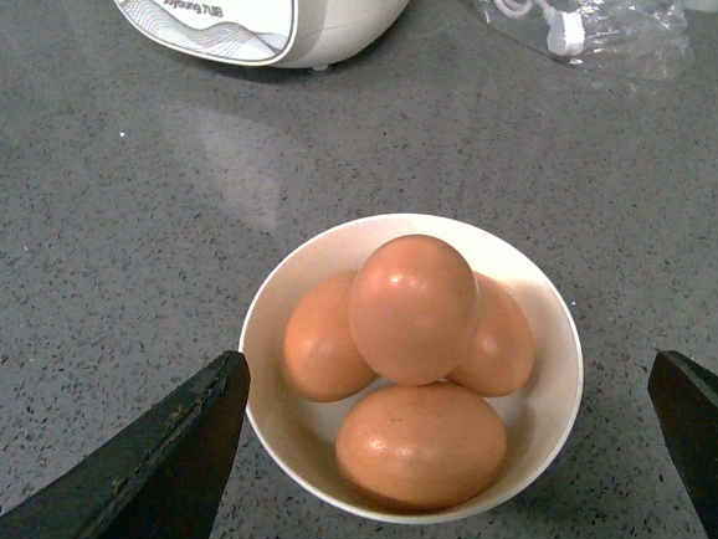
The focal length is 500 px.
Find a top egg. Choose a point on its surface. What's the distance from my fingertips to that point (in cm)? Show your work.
Where the fingertips would meet: pixel (437, 365), depth ~ 10.0 cm
Top egg: pixel (415, 297), depth ~ 14.0 cm
Forward = object depth - fingertip depth = 14.0 - 10.0 = 4.0 cm
Right of the fingertips ~ -0.3 cm
Down from the fingertips ~ -1.0 cm
Straight-line distance = sqrt(forward**2 + right**2 + down**2) = sqrt(4.0**2 + (-0.3)**2 + (-1.0)**2) = 4.1 cm
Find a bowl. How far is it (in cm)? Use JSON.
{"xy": [293, 427], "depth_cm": 16.8}
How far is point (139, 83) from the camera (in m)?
0.351
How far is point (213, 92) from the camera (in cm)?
34.5
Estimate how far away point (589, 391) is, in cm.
20.8
